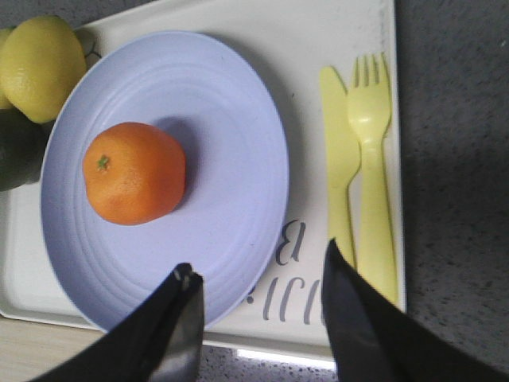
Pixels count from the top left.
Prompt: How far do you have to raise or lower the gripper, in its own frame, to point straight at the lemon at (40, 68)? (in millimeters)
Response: up 45 mm

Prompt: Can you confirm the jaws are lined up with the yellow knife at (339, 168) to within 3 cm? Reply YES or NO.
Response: NO

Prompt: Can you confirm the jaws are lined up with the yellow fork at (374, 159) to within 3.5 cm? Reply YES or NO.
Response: NO

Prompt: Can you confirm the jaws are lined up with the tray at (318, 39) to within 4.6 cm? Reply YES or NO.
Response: NO

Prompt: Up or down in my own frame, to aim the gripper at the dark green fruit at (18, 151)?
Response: down

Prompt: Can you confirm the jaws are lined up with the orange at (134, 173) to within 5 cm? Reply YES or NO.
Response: NO

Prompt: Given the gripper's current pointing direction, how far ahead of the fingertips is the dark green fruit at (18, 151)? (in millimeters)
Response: 222 mm

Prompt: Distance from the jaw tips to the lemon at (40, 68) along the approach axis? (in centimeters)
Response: 22.2 cm

